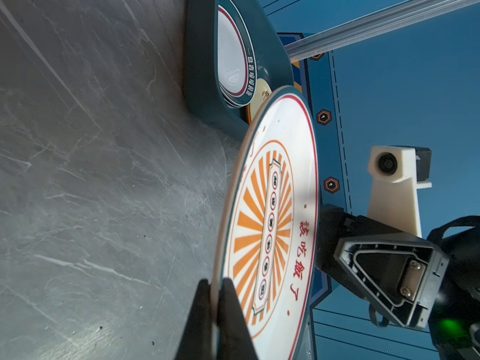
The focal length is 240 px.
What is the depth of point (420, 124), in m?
0.634
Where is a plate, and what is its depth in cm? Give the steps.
Location: (235, 48)
Opposite edges: (236, 8), (236, 104)
Apparent span = 104 - 8 = 96 px
Physical span: about 18.0 cm
Depth = focal length * physical span / apparent span = 240 * 18.0 / 96 = 45.0 cm
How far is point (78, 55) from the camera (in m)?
0.236
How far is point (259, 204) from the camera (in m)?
0.145
